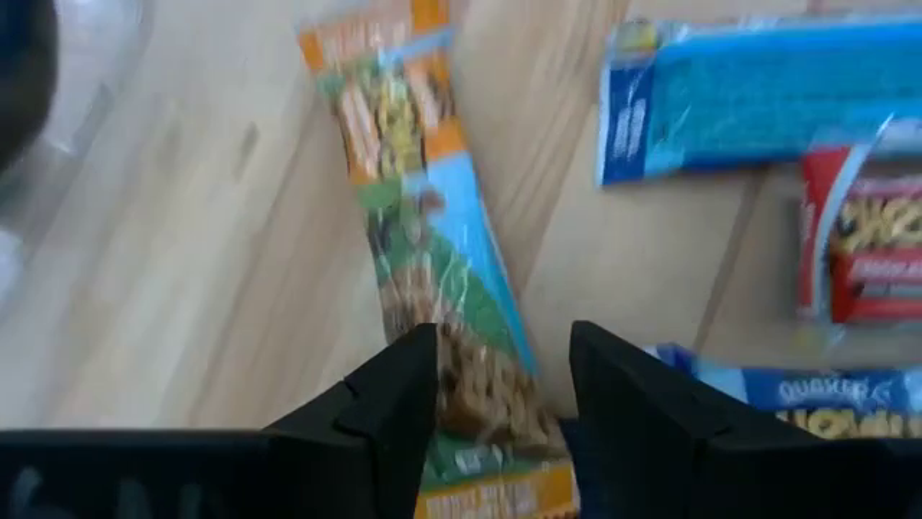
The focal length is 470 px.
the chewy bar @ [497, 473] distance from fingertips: 3.0 cm
